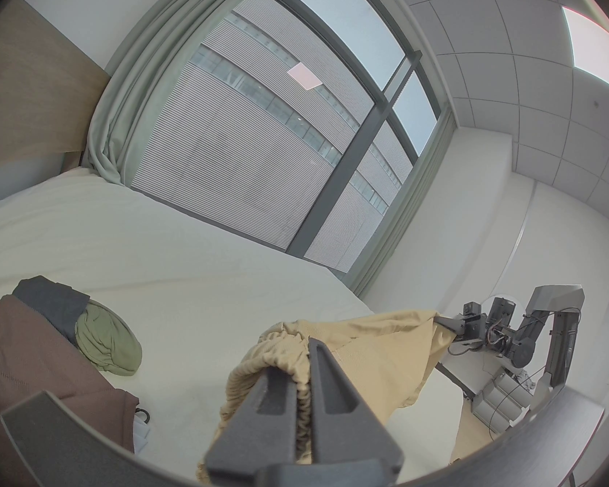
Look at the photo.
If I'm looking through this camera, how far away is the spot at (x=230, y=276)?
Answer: That's 66.0 centimetres.
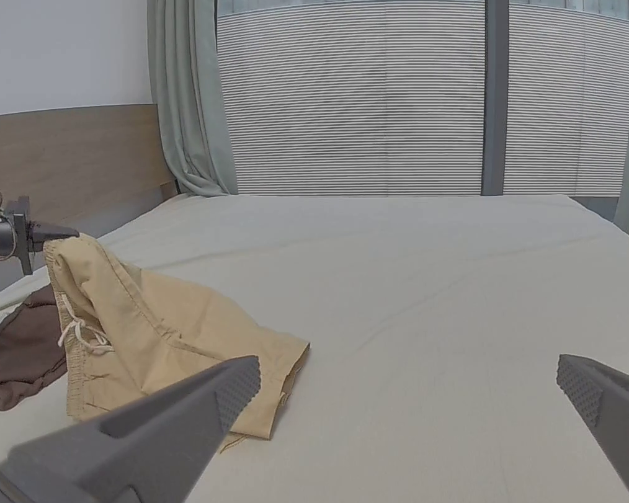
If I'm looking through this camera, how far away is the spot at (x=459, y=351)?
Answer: That's 49.3 centimetres.
